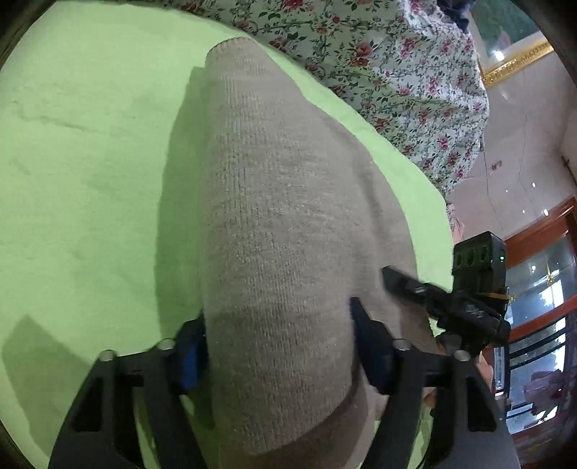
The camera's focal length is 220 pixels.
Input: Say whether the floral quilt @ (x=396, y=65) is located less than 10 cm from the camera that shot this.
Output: No.
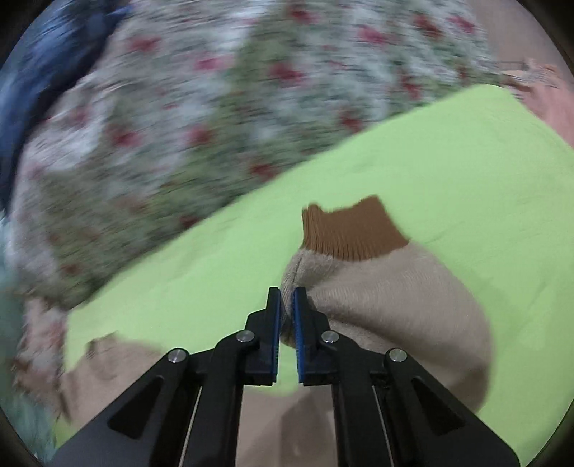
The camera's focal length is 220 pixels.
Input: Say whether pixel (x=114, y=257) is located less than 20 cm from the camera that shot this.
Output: No.
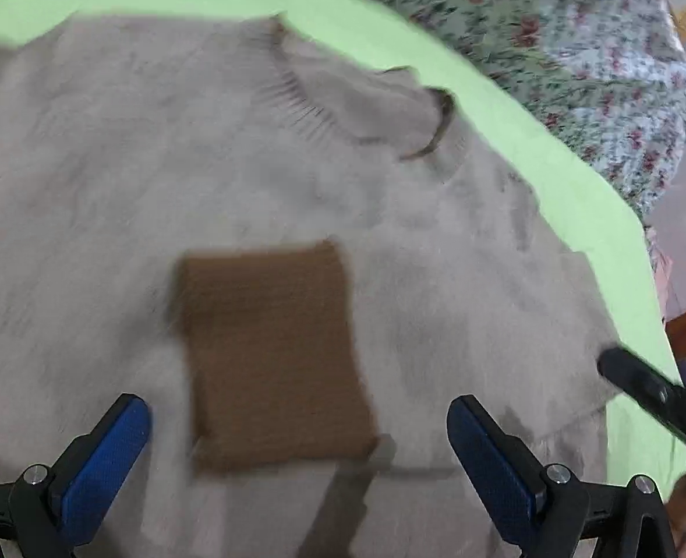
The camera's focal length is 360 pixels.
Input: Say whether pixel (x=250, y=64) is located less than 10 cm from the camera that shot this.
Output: No.
